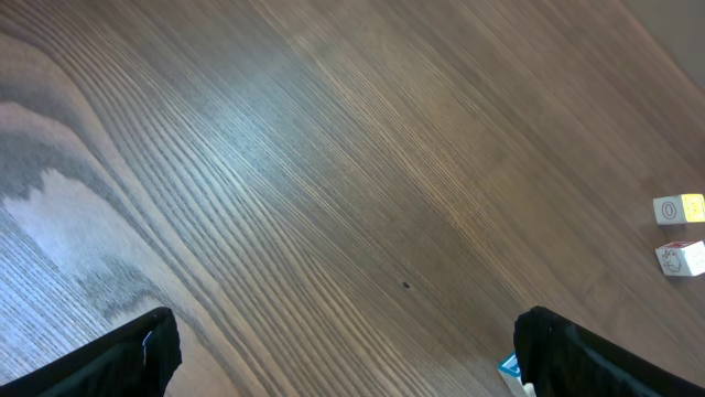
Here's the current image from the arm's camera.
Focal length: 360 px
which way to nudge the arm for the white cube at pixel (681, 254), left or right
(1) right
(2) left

1

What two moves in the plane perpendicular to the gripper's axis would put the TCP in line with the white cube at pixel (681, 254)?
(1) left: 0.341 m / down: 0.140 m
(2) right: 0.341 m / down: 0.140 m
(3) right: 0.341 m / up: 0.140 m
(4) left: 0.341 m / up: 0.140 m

2

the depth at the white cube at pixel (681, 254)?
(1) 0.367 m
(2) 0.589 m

1

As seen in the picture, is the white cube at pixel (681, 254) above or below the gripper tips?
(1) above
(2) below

1

